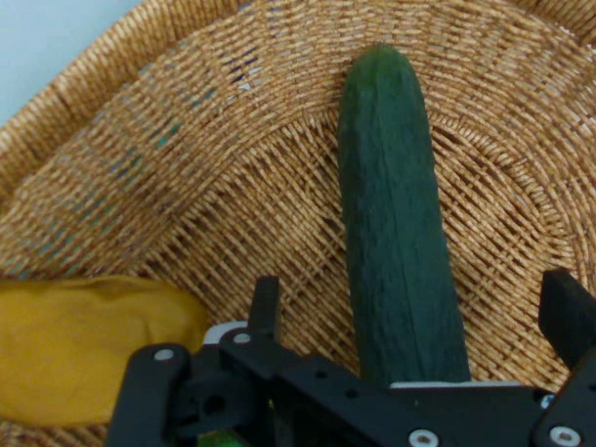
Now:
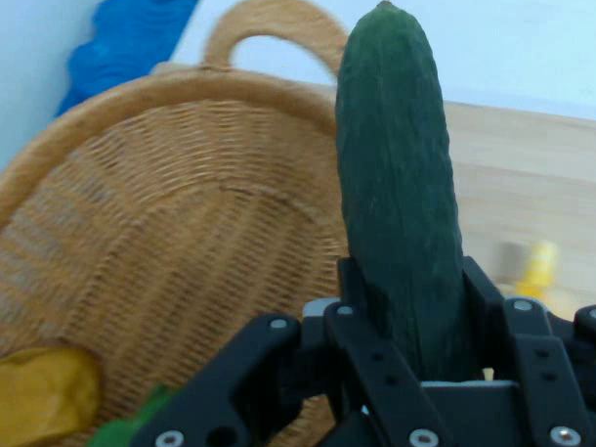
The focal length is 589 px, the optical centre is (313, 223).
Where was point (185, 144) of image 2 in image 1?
[394, 43]
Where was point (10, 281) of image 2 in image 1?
[108, 163]
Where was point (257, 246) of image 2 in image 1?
[452, 219]
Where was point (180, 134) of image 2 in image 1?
[394, 27]
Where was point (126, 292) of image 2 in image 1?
[255, 227]
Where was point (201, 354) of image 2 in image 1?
[342, 346]
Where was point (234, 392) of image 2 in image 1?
on the gripper
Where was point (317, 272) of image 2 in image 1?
[533, 282]
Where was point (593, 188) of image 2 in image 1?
out of view
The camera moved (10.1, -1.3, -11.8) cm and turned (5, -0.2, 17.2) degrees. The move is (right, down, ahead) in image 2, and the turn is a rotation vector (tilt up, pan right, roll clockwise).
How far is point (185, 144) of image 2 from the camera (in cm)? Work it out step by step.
Match in image 1: (394, 43)
Lens distortion: small
Without the rotation = (394, 43) rotated by (-5, 0.2, -17.2) degrees = (346, 81)
Disparity in x = 346 − 185 = 161 px
Pixels from centre = 346 − 313 = 33 px
Depth = (focal length × move right − pixels from centre × move ahead) ÷ disparity = (589 × 10.1 − 33 × (-11.8)) ÷ 161 = (5948.9 − (-389.4)) ÷ 161 = 6338.3 ÷ 161 = 39.4 cm
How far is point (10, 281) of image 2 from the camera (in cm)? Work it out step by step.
Match in image 1: (108, 163)
Lens distortion: small
Without the rotation = (108, 163) rotated by (-5, 0.2, -17.2) degrees = (109, 277)
Disparity in x = 109 − 10 = 99 px
Pixels from centre = 109 − 313 = -204 px
Depth = (focal length × move right − pixels from centre × move ahead) ÷ disparity = (589 × 10.1 − (-204) × (-11.8)) ÷ 99 = (5948.9 − 2407.2) ÷ 99 = 3541.7 ÷ 99 = 35.8 cm
